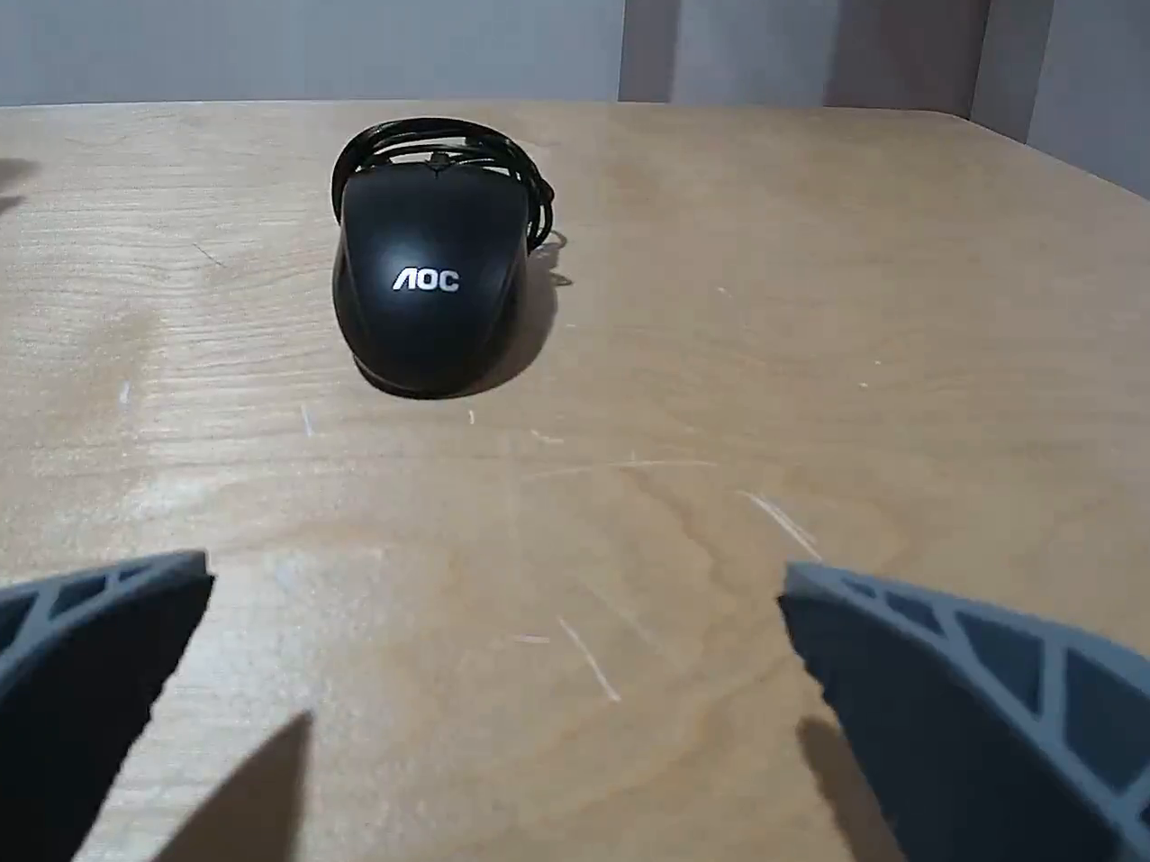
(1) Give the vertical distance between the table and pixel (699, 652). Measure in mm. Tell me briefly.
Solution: Its height is 0 mm.
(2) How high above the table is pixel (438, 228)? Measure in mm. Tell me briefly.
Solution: Its height is 38 mm.
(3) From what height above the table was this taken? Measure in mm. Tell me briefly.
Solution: It's 118 mm up.
